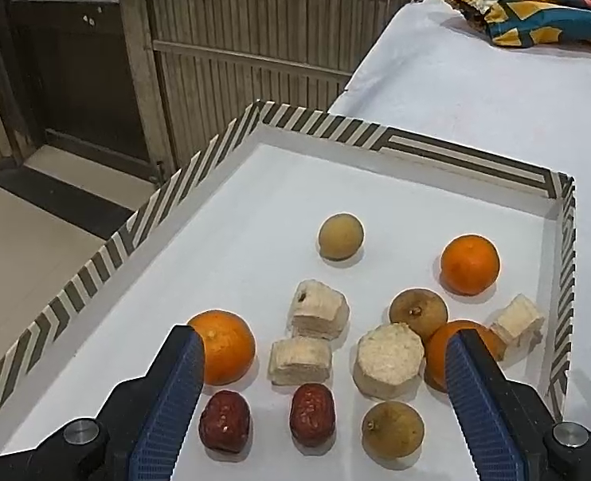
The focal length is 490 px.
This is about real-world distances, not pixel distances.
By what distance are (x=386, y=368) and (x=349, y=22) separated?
778mm

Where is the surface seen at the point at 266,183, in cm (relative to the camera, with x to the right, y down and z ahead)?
(-2.0, -3.8, 32.9)

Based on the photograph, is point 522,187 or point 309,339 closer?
point 309,339

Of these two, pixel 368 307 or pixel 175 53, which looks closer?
pixel 368 307

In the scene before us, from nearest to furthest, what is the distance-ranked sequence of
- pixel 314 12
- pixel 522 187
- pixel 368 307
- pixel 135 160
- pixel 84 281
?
pixel 84 281 < pixel 368 307 < pixel 522 187 < pixel 314 12 < pixel 135 160

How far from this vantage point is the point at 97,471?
0.072 metres

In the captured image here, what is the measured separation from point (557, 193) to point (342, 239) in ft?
0.478

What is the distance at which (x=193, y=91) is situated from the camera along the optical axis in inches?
44.57

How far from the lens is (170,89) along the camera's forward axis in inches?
45.85

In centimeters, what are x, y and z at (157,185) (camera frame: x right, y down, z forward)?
(-46.2, -18.0, 158.8)

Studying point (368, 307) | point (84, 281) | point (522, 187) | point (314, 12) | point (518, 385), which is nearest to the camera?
point (518, 385)

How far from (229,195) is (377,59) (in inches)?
11.27

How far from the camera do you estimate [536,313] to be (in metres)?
0.211

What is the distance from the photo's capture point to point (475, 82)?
439 millimetres

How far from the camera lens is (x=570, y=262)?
225 millimetres

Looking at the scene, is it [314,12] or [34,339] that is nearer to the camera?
[34,339]

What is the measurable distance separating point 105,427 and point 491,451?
7.2 cm

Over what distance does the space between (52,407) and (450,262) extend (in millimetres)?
215

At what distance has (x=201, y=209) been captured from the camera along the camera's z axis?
309 millimetres

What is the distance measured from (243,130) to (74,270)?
1203mm

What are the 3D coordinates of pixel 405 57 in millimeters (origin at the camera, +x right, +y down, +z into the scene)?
(116, -196, 490)

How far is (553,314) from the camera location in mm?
229

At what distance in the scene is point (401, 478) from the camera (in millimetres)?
186
